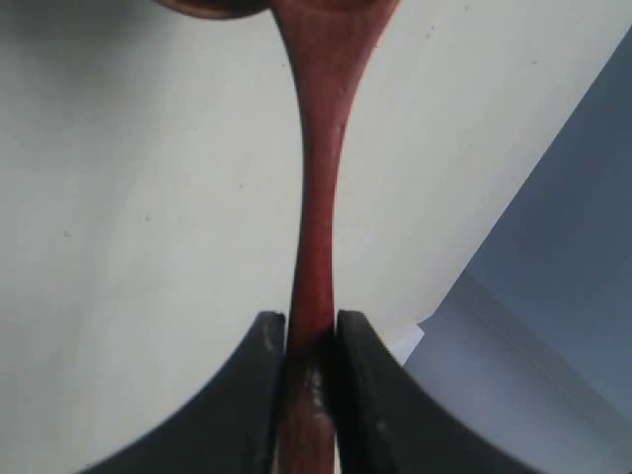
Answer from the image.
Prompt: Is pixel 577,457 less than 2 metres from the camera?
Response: Yes.

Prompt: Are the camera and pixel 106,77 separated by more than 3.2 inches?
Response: Yes.

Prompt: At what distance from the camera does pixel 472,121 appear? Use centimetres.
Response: I'd estimate 42.4 centimetres.

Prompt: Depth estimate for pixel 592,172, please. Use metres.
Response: Looks like 0.799 metres.

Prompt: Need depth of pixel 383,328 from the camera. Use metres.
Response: About 0.659 metres.

